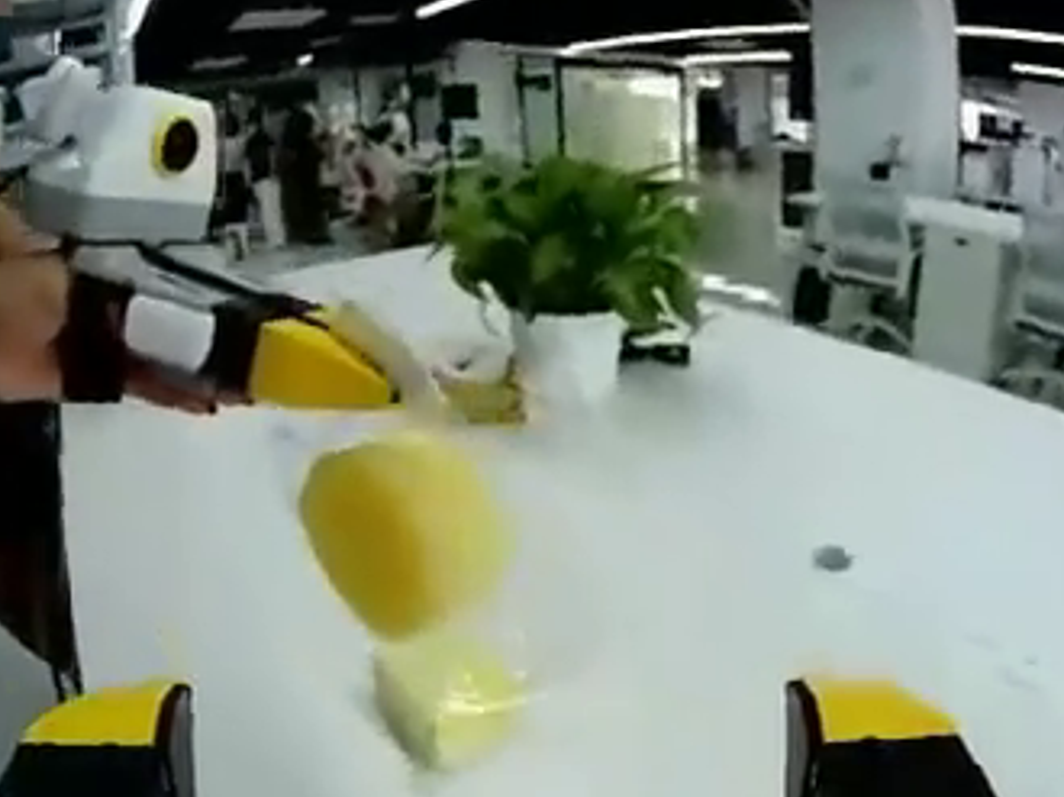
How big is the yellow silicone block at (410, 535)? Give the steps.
Actual span: about 6.7 cm
Edges: (357, 447), (455, 610)
Apparent span = sqrt((455 - 357)^2 + (610 - 447)^2) = 190 px
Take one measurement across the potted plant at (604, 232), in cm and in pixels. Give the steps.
Actual span: about 26.9 cm
Edges: (499, 301), (675, 186)
Apparent span = sqrt((675 - 499)^2 + (301 - 186)^2) = 210 px
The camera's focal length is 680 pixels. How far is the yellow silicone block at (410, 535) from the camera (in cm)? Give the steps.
Distance from the camera = focal length * actual span / apparent span = 680 * 6.7 / 190 = 24.0 cm
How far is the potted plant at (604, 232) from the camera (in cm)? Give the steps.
Distance from the camera = focal length * actual span / apparent span = 680 * 26.9 / 210 = 87.1 cm
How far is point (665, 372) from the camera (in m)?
0.997
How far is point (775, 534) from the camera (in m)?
0.597
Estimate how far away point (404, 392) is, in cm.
22.8
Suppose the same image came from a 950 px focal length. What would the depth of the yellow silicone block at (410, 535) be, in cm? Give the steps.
Distance from the camera = focal length * actual span / apparent span = 950 * 6.7 / 190 = 33.5 cm
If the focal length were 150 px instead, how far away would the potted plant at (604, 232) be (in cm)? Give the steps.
Distance from the camera = focal length * actual span / apparent span = 150 * 26.9 / 210 = 19.2 cm
